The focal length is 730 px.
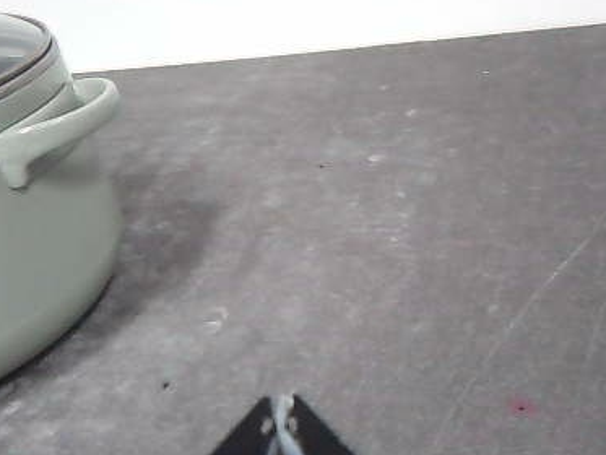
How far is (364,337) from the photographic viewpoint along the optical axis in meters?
0.348

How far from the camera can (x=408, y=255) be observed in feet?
1.334

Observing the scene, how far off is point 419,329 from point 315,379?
5.7 centimetres

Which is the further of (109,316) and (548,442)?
(109,316)

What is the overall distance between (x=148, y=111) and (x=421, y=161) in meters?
0.294

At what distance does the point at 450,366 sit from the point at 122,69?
0.625 m

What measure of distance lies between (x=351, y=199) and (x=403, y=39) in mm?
343

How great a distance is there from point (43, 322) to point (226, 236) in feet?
0.470

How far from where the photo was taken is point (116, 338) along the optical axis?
1.233 feet

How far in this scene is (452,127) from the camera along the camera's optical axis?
0.554 m

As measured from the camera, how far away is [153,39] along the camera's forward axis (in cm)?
81.7

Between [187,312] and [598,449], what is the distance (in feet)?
0.692

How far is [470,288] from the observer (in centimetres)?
37.1

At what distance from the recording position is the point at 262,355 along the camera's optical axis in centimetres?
34.7

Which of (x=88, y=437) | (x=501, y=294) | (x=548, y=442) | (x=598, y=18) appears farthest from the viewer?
(x=598, y=18)

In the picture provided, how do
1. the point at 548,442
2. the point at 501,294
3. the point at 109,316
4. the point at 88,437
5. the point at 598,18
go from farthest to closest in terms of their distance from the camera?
the point at 598,18, the point at 109,316, the point at 501,294, the point at 88,437, the point at 548,442

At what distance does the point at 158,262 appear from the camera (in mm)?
442

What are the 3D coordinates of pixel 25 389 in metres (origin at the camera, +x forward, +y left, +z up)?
(0.349, 0.135, -0.079)

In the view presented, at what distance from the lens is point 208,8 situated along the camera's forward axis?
31.05 inches

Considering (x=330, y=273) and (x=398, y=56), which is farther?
(x=398, y=56)

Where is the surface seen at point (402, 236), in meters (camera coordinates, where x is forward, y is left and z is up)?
(0.426, -0.057, -0.005)

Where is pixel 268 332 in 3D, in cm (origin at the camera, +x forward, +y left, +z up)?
(36.3, 1.7, -5.3)

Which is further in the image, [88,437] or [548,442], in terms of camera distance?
[88,437]
